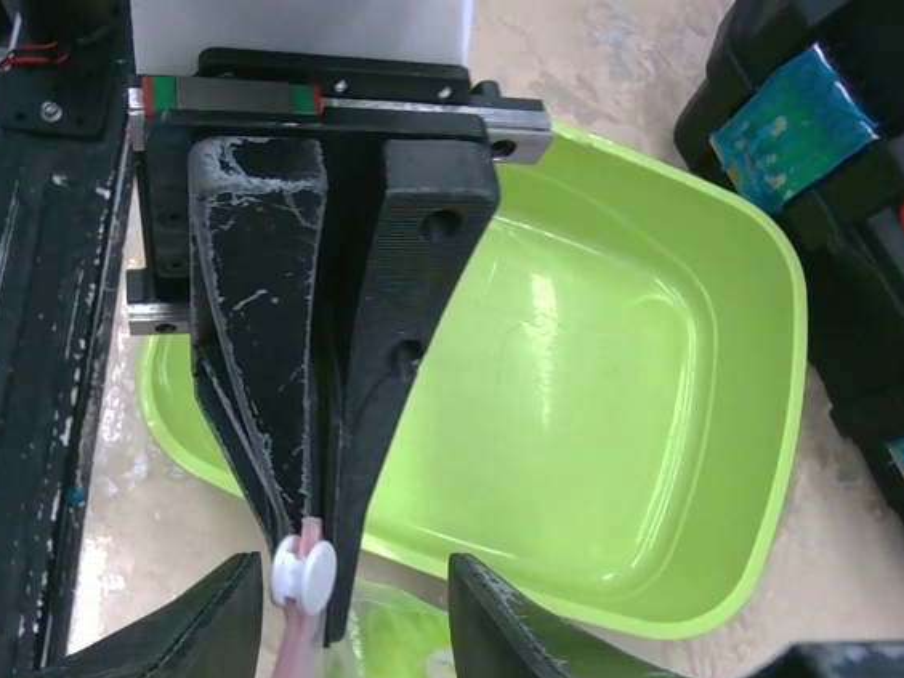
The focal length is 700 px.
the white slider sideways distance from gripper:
left: 11mm
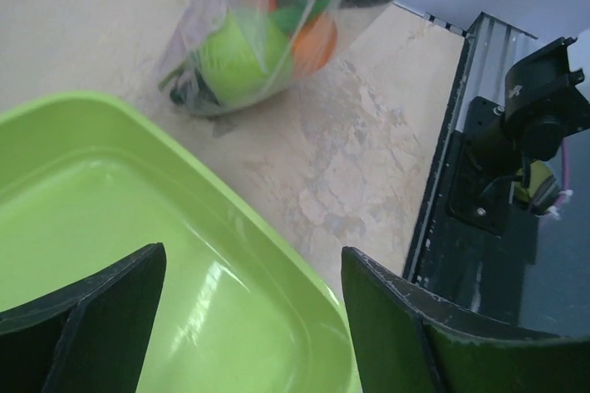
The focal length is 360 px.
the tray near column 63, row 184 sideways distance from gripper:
left: 198mm
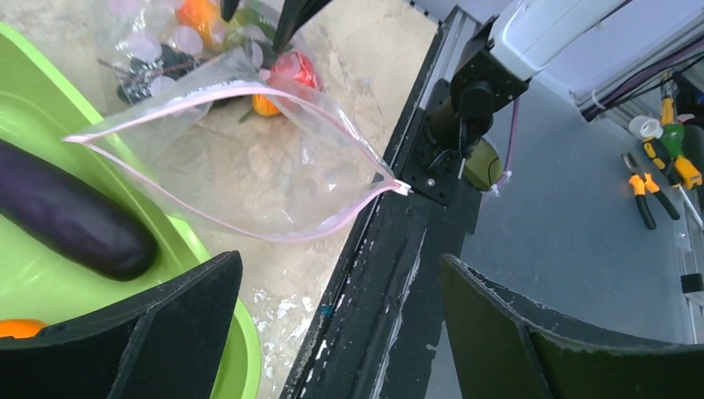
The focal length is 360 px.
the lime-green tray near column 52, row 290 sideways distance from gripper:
left: 216mm
